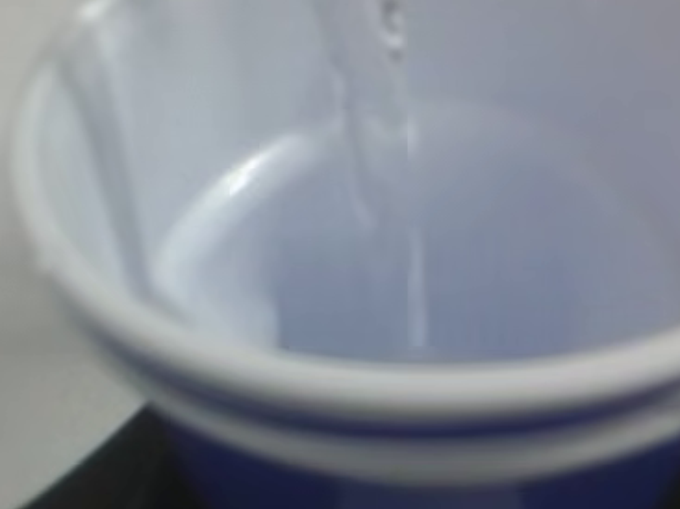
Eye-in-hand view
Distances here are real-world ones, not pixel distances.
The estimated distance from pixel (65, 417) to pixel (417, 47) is 20 centimeters.
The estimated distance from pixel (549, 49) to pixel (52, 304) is 24 centimeters.
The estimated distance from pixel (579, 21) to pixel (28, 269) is 26 centimeters.
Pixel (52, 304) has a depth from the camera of 31 centimeters.
